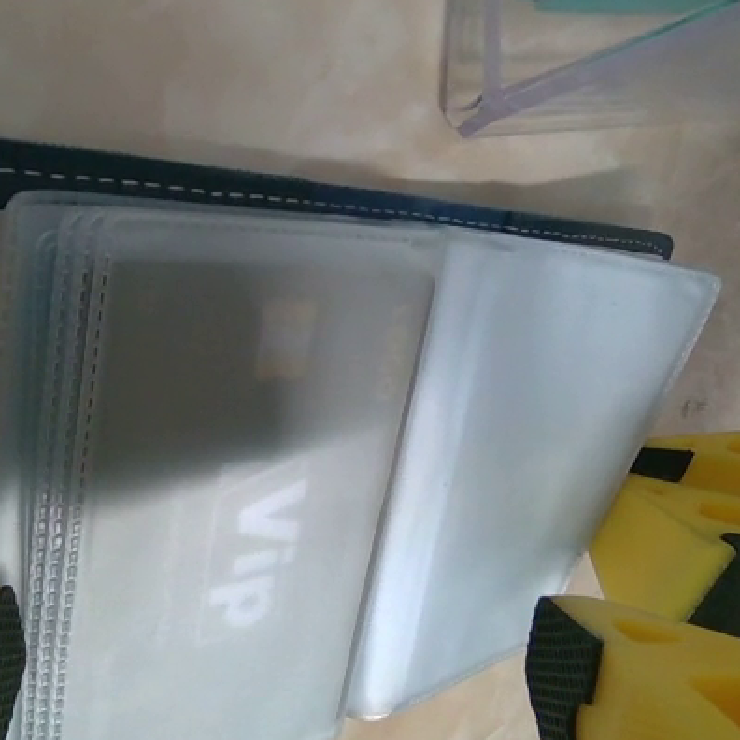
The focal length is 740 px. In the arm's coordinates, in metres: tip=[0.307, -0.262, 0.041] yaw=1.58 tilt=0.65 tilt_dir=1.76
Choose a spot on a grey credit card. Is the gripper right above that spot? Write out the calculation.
Grey credit card: pixel (245, 447)
Where the gripper would land: (208, 566)
Gap right in the image ≈ 0.006 m
Gap up in the image ≈ 0.017 m
Image right, in the arm's axes = (cos(yaw), sin(yaw)) = (cos(1.58), sin(1.58)) = (-0.009, 1.000)
Image up, in the arm's axes = (-sin(yaw), cos(yaw)) = (-1.000, -0.009)
Move = gap right * image right + gap up * image up = 0.006 * (-0.009, 1.000) + 0.017 * (-1.000, -0.009) = (-0.017, 0.006) m
New position = tip + move = (0.307, -0.262) + (-0.017, 0.006) = (0.290, -0.256) m
Length of the move = sqrt((-0.017)^2 + 0.006^2) = 0.018 m
Lined up (within 0.02 m)? 0.018 < 0.02, so yes
